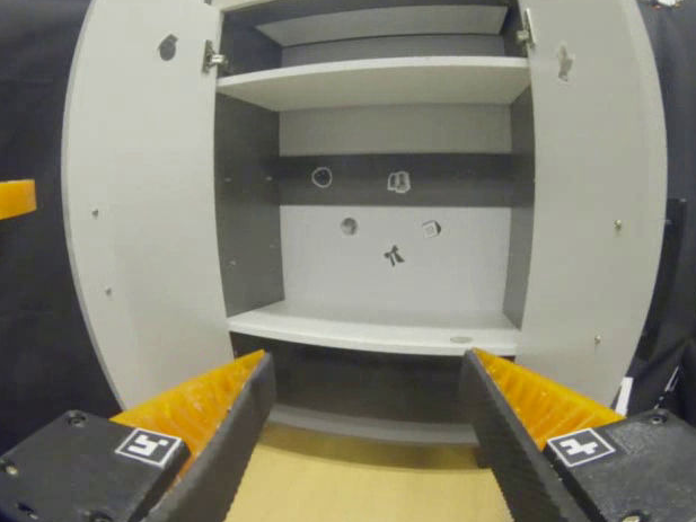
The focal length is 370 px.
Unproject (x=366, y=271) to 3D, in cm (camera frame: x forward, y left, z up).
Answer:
(78.3, -3.9, -2.6)

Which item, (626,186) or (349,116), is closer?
(626,186)

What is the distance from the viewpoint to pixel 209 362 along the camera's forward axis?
1.766 feet

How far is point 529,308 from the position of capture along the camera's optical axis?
41.9cm

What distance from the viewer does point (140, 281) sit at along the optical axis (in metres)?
0.391

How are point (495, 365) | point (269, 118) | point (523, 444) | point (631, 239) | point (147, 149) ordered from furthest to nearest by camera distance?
point (269, 118) > point (147, 149) > point (631, 239) > point (495, 365) > point (523, 444)

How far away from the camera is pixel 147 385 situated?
1.323 ft

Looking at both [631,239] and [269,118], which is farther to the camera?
[269,118]

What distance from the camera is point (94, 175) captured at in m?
0.298

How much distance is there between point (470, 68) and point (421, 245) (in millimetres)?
433

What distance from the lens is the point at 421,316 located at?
69.9 centimetres

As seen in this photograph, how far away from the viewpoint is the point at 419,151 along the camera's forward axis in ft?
2.207

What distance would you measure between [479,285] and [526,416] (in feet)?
2.205

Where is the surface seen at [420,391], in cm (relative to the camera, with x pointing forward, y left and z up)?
(72.1, -15.0, -32.3)

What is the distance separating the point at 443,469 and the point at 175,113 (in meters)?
0.852

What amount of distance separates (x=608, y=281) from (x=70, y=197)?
18.60 inches

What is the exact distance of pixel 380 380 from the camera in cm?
74.9

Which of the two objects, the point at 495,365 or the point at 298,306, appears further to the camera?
the point at 298,306

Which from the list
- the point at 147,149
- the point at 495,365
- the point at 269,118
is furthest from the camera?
the point at 269,118

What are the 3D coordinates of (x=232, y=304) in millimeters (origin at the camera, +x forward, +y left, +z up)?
(614, 203, -92)

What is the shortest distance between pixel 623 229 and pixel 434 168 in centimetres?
52.5

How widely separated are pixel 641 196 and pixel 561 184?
0.516 feet

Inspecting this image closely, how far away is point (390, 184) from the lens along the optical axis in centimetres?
71.1
